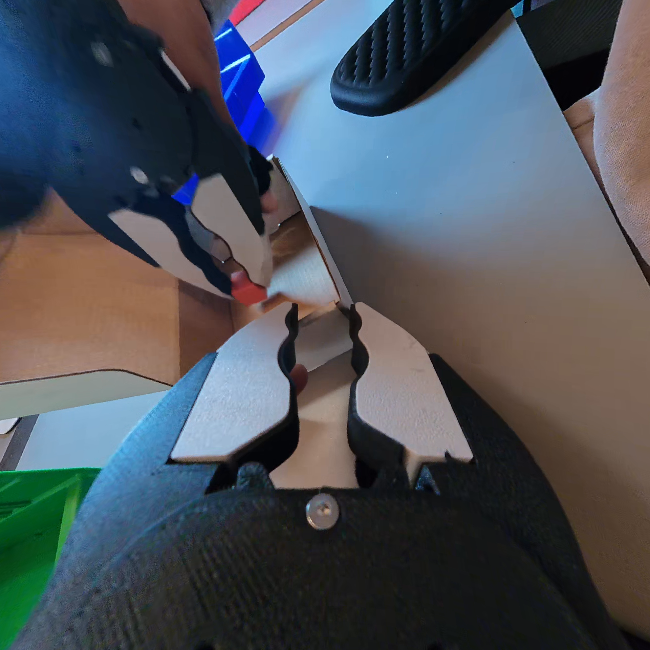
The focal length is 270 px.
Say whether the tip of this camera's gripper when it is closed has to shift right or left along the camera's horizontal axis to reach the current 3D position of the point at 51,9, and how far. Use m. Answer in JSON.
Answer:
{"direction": "left", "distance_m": 0.080}

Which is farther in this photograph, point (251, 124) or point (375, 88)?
point (251, 124)

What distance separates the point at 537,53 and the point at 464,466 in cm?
38.7

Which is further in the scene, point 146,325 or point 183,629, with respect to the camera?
point 146,325

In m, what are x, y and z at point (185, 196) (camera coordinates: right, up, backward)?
(-0.156, 0.144, -0.305)

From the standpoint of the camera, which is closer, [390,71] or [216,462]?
[216,462]

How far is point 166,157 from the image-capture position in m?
0.124

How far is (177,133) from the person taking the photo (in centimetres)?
11.7

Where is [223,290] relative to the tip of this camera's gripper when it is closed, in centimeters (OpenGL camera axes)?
(-7.5, 1.6, -5.7)

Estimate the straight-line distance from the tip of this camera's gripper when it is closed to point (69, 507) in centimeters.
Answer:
19.8

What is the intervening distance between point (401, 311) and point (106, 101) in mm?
169

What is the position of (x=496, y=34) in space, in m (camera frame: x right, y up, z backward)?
(0.142, 0.240, -0.226)

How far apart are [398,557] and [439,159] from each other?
0.239 m

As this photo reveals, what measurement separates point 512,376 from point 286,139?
33.3cm

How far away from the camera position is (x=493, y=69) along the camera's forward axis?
213 mm

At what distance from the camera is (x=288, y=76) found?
379 millimetres

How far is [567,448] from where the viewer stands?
0.115m

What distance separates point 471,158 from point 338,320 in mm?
159

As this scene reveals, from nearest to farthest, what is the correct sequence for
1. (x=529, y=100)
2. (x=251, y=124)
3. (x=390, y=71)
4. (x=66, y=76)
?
(x=66, y=76)
(x=529, y=100)
(x=390, y=71)
(x=251, y=124)

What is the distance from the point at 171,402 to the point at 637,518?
16.6cm

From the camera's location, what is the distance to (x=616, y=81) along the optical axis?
0.440ft

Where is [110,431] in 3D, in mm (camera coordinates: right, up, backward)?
(-205, -102, -261)

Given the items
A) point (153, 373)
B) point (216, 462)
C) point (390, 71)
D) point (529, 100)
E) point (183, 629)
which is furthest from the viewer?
point (390, 71)

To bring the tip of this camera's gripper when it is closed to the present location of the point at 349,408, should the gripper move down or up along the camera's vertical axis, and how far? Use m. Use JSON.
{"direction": "down", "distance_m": 0.032}

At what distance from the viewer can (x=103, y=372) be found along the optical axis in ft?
0.422

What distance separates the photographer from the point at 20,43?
0.067m

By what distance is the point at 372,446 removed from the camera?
70 millimetres
